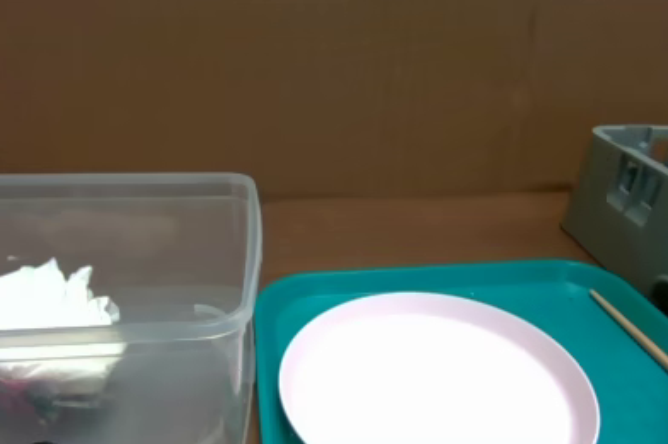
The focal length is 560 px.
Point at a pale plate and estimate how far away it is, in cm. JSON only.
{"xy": [442, 405], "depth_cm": 33.7}
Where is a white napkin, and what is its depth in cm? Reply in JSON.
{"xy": [24, 300], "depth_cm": 32.6}
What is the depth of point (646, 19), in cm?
57.9
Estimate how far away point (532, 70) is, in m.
0.586
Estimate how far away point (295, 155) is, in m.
0.594
